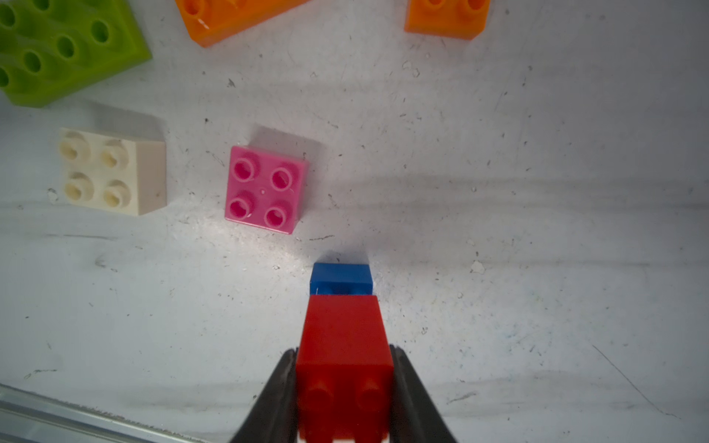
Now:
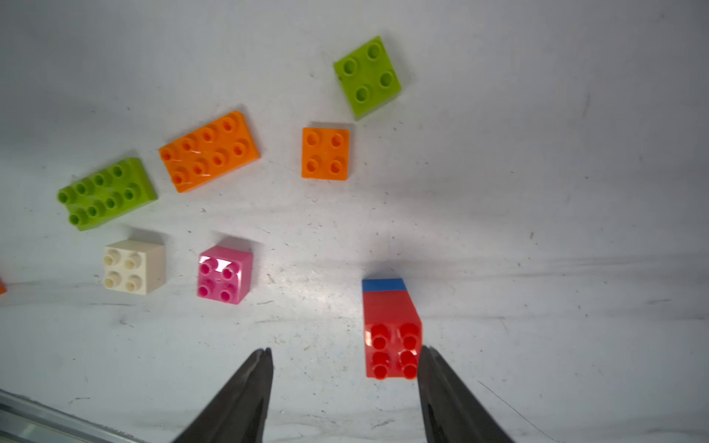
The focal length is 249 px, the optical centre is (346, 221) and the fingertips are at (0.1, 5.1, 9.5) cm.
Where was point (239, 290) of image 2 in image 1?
[294, 211]
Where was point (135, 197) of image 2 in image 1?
[112, 40]
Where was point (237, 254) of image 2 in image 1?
[289, 156]
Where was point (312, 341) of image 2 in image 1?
[384, 294]
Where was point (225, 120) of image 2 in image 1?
out of view
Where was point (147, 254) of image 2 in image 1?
[137, 145]
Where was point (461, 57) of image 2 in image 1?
out of view
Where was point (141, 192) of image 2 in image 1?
[123, 34]
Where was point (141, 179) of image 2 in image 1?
[121, 14]
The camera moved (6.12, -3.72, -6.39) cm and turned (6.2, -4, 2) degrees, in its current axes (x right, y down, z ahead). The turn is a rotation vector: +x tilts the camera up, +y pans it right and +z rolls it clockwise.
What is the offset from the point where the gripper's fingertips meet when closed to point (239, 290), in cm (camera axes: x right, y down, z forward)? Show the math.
In image 1: (294, 211)
Lens distortion: small
Corrected for the turn = (294, 211) rotated by (-6.2, 4, -2) degrees = (312, 239)
Disparity in x = 312 − 239 = 73 px
Pixels from centre = 312 − 346 = -34 px
Depth = (focal length × move right − pixels from centre × move ahead) ÷ disparity = (249 × 6.12 − (-34) × (-6.39)) ÷ 73 = (1523.88 − 217.26) ÷ 73 = 1306.62 ÷ 73 = 17.9 cm
Right of the camera ≈ -7.7 cm
Down from the camera ≈ 4.6 cm
From the fingertips = (right, down, depth) − fingertips = (-7.7, 4.6, 17.9) − (0.1, 5.1, 9.5) = (-7.8, -0.5, 8.4) cm
Between the fingers? no
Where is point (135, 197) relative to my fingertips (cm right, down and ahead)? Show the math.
In image 1: (112, 40)
Lens distortion: small
Corrected for the turn = (112, 40) rotated by (-6.2, 4, -2) degrees = (151, 94)
Disparity in y = 94 − 197 = -103 px
Pixels from centre = 94 − 221 = -127 px
Depth = (focal length × move down − pixels from centre × move ahead) ÷ disparity = (249 × (-3.72) − (-127) × (-6.39)) ÷ (-103) = (-926.28 − 811.53) ÷ (-103) = -1737.81 ÷ (-103) = 16.9 cm
Right of the camera ≈ -14.4 cm
Down from the camera ≈ -1.5 cm
From the fingertips = (right, down, depth) − fingertips = (-14.4, -1.5, 16.9) − (0.1, 5.1, 9.5) = (-14.5, -6.6, 7.4) cm
Between the fingers? no
